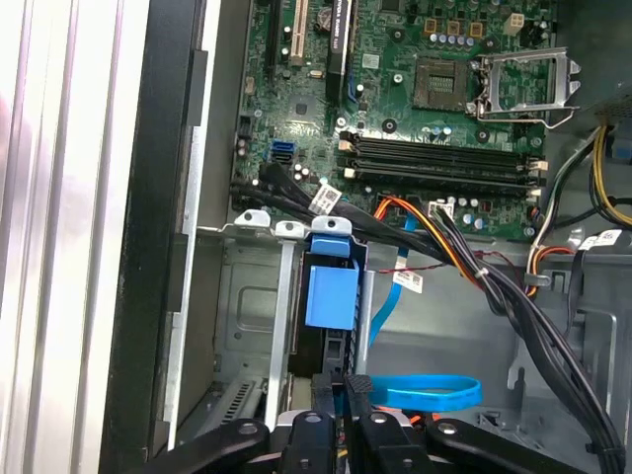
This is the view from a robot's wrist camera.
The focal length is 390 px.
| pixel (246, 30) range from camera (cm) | 31.3 |
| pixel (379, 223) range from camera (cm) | 24.3 |
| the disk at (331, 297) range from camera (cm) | 16.9 |
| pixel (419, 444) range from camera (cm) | 10.5 |
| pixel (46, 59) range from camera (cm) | 33.6 |
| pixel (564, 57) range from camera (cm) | 28.9 |
